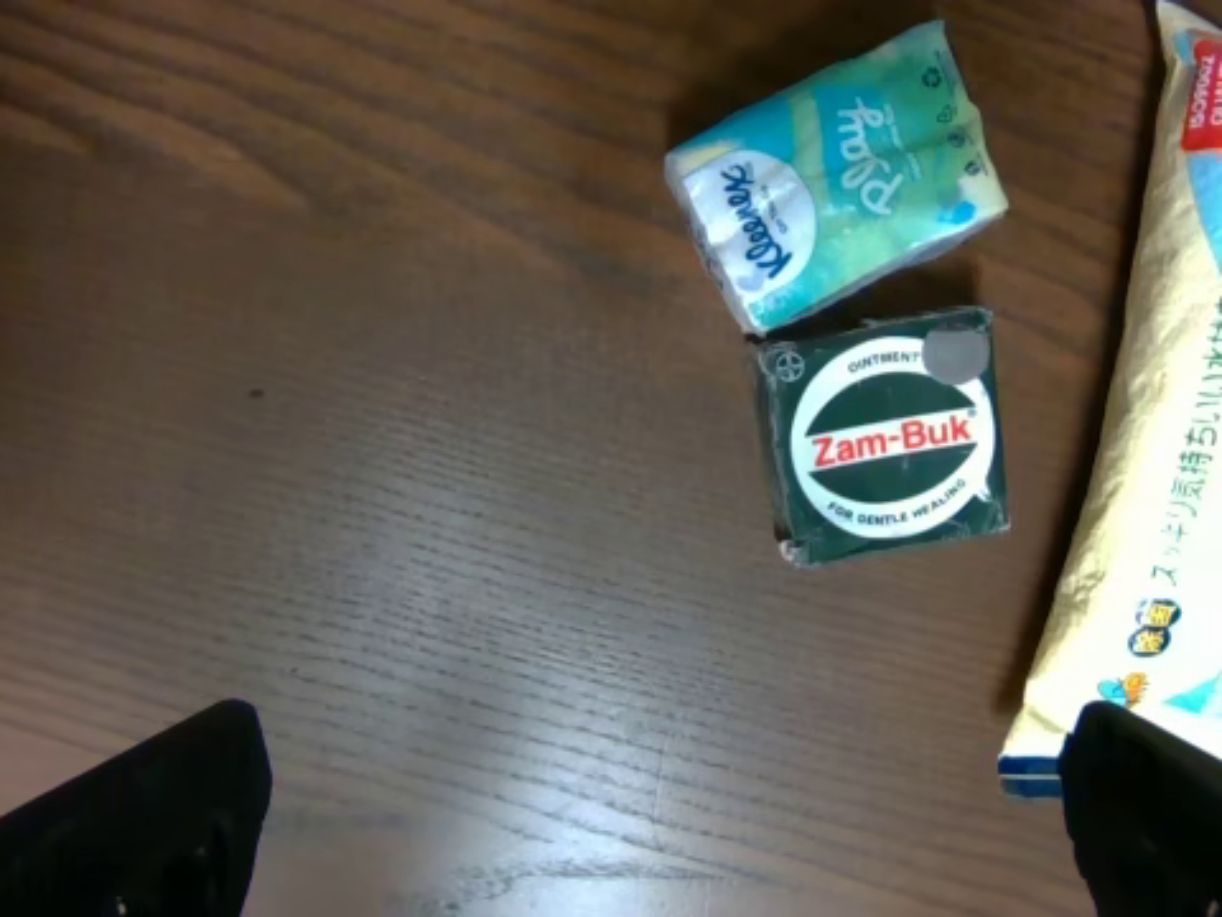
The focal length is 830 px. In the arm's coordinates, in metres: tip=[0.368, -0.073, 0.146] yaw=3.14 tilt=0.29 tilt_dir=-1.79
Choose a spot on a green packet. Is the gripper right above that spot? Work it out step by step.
Green packet: at (836, 182)
Where the gripper would land: (622, 482)
Error right in the image ~ 0.052 m
Error up in the image ~ 0.083 m
Image right, in the arm's axes = (cos(yaw), sin(yaw)) = (cos(3.14), sin(3.14)) = (-1.000, 0.002)
Image up, in the arm's axes = (-sin(yaw), cos(yaw)) = (-0.002, -1.000)
Move = error right * image right + error up * image up = 0.052 * (-1.000, 0.002) + 0.083 * (-0.002, -1.000) = (-0.052, -0.083) m
Target = tip + move = (0.368, -0.073) + (-0.052, -0.083) = (0.316, -0.156) m
Length of the move = sqrt((-0.052)**2 + (-0.083)**2) = 0.098 m
Lined up (within 0.02 m)? 0.098 >= 0.02, so no
